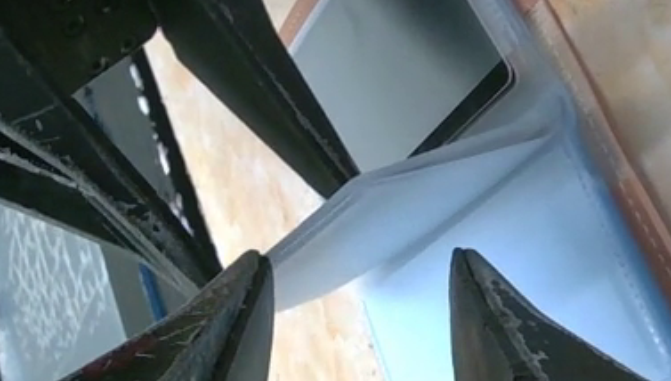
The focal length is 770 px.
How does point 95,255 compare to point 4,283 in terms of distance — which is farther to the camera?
point 4,283

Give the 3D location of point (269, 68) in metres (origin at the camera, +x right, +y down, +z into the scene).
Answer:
(-0.013, -0.024, 0.151)

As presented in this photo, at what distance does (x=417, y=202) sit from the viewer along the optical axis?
0.155 meters

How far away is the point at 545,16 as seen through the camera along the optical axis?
0.533 feet

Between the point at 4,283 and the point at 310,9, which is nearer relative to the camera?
the point at 310,9

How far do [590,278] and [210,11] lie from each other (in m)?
0.093

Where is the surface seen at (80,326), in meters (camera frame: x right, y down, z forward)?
(-0.166, 0.089, 0.517)

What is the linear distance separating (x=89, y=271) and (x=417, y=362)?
31.6cm

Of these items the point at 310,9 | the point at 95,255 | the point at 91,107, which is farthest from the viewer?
the point at 95,255

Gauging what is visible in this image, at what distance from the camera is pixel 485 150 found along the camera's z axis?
0.150 m

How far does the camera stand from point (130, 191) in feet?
0.477

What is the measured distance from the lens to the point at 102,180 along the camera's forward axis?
0.146 metres

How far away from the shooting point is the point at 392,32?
19.9cm

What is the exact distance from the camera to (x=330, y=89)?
0.228m

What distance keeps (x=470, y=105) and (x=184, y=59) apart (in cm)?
6.9

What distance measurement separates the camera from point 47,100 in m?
0.140

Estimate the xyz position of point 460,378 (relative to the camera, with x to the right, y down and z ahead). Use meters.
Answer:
(0.021, 0.032, 0.131)

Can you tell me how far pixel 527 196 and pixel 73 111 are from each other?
96 mm

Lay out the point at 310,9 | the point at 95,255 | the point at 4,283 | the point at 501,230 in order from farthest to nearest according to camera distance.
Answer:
the point at 4,283, the point at 95,255, the point at 310,9, the point at 501,230

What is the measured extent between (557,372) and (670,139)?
0.246 feet

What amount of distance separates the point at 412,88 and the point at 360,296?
75mm

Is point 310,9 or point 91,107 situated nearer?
point 310,9

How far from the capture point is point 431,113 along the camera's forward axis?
0.628ft
